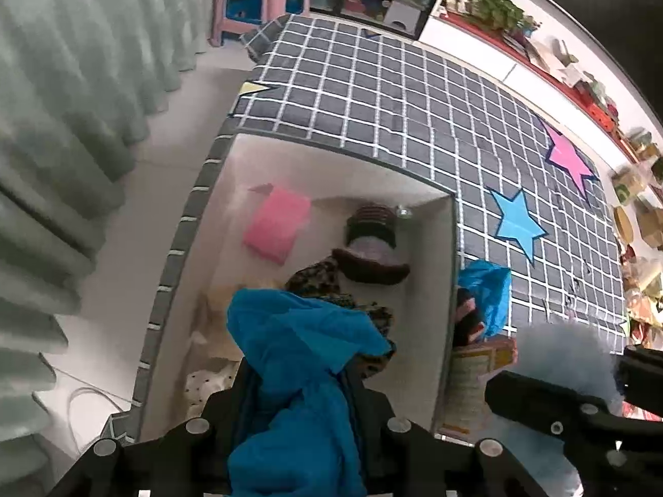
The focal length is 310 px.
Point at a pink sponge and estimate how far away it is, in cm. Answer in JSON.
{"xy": [271, 233], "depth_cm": 29.1}
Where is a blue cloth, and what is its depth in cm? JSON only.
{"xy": [297, 484], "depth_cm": 6.3}
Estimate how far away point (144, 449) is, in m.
0.070
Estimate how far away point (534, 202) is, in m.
0.377
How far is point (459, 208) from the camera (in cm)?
35.0
